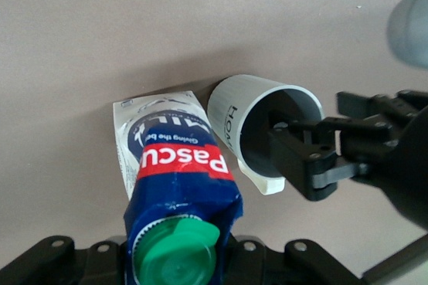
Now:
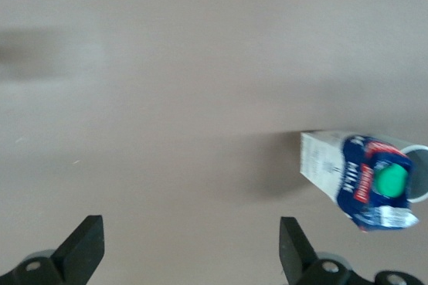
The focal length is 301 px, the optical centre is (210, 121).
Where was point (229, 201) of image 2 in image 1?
[17, 233]
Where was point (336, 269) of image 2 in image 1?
on the gripper
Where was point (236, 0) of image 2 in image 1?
out of view
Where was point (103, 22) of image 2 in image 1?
out of view
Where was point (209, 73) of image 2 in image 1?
out of view
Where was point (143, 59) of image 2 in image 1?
out of view
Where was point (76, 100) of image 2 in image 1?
out of view
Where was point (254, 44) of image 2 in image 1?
out of view
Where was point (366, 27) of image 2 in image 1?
out of view
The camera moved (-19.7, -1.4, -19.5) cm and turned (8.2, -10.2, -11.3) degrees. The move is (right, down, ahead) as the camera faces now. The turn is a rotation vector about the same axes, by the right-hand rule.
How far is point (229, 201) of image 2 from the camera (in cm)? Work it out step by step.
In image 1: (17, 233)
Lens distortion: small
Corrected for the turn = (17, 233) rotated by (-8.2, 10.2, 11.3) degrees = (57, 237)
Parallax in x = 57 - 229 = -172 px
Pixels from centre = 57 - 210 = -153 px
Depth = (focal length · move right - pixels from centre · move ahead) / parallax = (301 · (-19.7) - (-153) · (-19.5)) / (-172) = (-5929.7 - 2983.5) / (-172) = -8913.2 / (-172) = 51.8 cm
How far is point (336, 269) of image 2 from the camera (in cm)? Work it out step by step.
In image 1: it moves with the camera, so can't triangulate
Depth ≈ 10.2 cm
